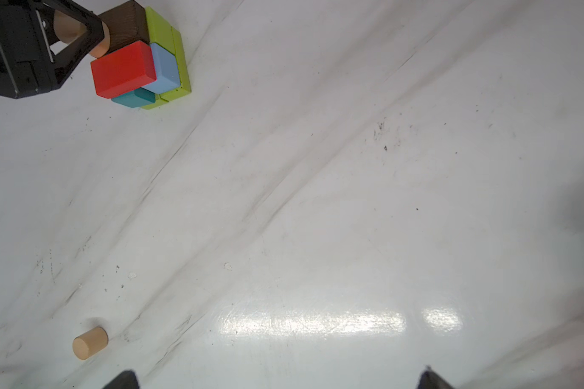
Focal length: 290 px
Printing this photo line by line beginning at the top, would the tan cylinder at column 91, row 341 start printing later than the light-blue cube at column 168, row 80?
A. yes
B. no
A
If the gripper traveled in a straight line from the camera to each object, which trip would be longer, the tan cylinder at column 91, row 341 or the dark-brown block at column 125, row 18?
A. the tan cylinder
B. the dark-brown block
A
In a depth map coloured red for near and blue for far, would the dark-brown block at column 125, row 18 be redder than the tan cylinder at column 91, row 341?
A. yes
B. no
A
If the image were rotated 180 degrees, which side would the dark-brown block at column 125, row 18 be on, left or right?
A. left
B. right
B
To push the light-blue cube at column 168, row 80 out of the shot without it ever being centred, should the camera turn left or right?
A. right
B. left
A
